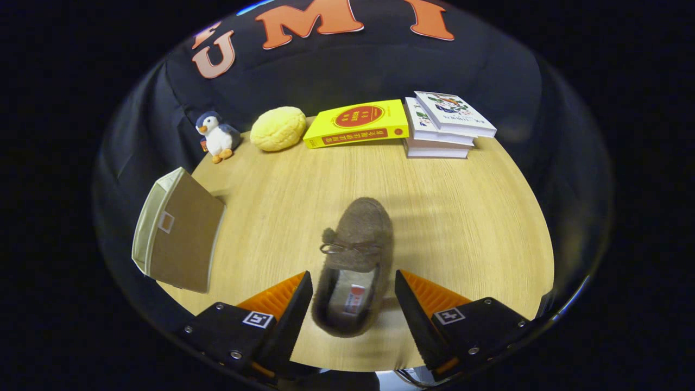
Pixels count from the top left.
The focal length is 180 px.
The yellow paper book at (x=356, y=123) appears at a camera distance of 0.393m.
Out of the matt pale wood-grain table at (x=461, y=216) and the point at (x=378, y=109), closest to the camera is the matt pale wood-grain table at (x=461, y=216).
The fuzzy brown cloth shoe at (x=358, y=260) has a depth from the camera of 0.193m.
